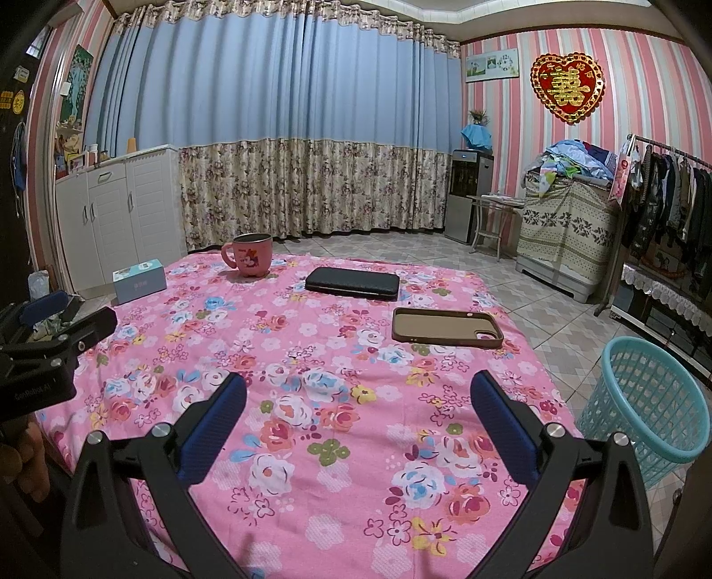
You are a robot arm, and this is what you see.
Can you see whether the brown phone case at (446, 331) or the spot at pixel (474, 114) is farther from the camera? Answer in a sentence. It's the spot at pixel (474, 114).
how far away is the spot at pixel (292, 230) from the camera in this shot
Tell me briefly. 251cm or so.
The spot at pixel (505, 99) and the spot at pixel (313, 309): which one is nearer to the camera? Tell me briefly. The spot at pixel (313, 309).
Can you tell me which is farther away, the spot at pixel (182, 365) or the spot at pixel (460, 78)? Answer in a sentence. The spot at pixel (460, 78), it's more distant.
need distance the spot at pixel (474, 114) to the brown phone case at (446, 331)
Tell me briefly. Approximately 314cm.
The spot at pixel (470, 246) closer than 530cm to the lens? Yes.
